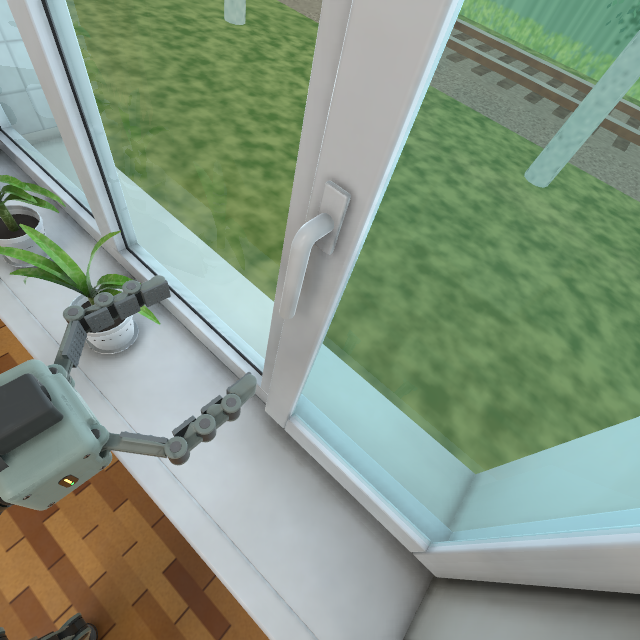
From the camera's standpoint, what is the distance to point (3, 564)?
1.201 metres

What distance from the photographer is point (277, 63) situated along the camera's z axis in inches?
222.18

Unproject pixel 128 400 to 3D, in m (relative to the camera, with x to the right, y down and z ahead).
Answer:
(-0.432, 0.182, 0.784)

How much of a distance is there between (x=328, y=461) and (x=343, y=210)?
55.5 cm

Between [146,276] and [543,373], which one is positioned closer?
[146,276]

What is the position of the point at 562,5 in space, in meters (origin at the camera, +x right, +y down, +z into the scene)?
(6.129, -7.948, 8.775)

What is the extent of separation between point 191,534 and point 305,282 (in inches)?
22.68

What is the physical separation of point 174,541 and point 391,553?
3.295 feet

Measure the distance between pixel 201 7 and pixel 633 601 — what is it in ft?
28.930

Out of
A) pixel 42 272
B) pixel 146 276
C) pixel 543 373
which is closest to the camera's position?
pixel 42 272

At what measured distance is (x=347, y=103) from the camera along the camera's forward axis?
9.84 inches

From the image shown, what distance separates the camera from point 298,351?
0.517 meters

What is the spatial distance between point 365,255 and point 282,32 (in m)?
5.671

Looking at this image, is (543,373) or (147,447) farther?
(543,373)

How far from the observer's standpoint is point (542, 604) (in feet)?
1.449

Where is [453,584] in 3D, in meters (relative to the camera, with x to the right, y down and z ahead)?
(0.244, 0.484, 0.635)

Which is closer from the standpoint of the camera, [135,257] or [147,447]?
[147,447]

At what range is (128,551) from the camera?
1288 millimetres

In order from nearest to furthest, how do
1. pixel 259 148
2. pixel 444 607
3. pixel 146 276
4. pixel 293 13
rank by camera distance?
pixel 444 607 → pixel 146 276 → pixel 259 148 → pixel 293 13

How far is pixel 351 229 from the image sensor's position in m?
0.315

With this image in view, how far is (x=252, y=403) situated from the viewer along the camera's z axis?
0.838 m

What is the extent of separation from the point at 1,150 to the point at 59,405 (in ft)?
4.613

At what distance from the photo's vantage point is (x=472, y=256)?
384.2 centimetres
